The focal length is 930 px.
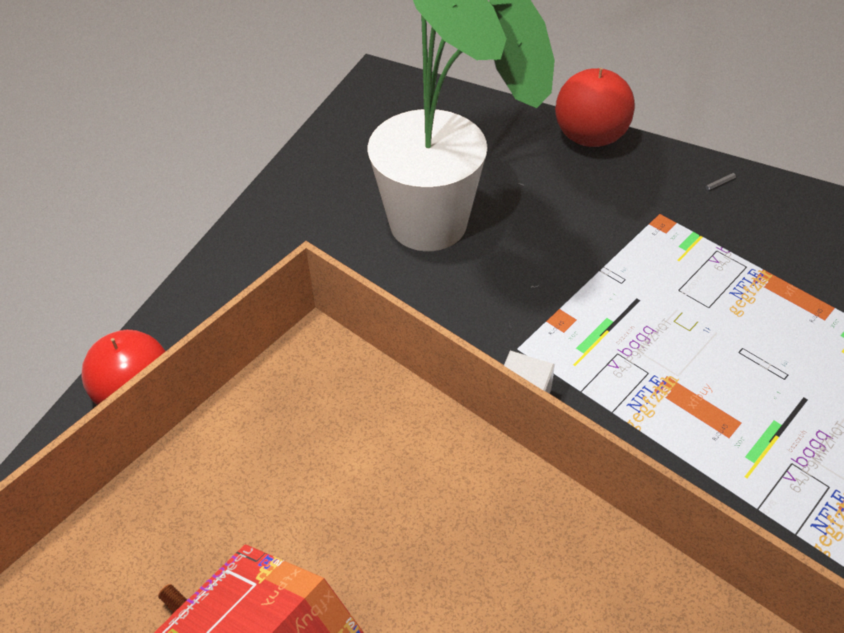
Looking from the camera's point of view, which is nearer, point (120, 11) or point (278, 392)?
point (278, 392)

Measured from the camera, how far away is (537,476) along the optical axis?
2.209ft

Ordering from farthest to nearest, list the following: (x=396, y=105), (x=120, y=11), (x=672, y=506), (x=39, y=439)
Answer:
(x=120, y=11) → (x=396, y=105) → (x=39, y=439) → (x=672, y=506)

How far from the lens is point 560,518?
652 mm

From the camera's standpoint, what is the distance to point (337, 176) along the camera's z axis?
89.1cm

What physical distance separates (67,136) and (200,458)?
5.324ft

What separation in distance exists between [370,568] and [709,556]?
227mm

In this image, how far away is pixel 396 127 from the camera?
0.796 meters

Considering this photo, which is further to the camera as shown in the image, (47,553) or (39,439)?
(39,439)

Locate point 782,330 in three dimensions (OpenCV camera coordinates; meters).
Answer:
(0.296, 0.012, 0.761)

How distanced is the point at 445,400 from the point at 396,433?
0.048m

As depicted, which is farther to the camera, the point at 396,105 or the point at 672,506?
the point at 396,105

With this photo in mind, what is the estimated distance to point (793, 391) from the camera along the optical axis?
0.722 meters

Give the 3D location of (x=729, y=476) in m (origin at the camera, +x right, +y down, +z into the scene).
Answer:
(0.224, 0.117, 0.674)

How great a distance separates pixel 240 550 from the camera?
58.1cm

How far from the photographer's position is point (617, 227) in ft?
2.760

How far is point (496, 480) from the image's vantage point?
67.2cm

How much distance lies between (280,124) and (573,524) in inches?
64.14

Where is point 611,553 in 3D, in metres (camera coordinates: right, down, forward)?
(0.130, 0.162, 0.634)

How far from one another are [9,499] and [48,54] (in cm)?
197.3

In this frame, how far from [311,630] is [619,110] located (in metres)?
0.568

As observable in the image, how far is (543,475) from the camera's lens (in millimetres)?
674

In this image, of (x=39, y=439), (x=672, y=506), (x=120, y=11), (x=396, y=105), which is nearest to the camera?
(x=672, y=506)
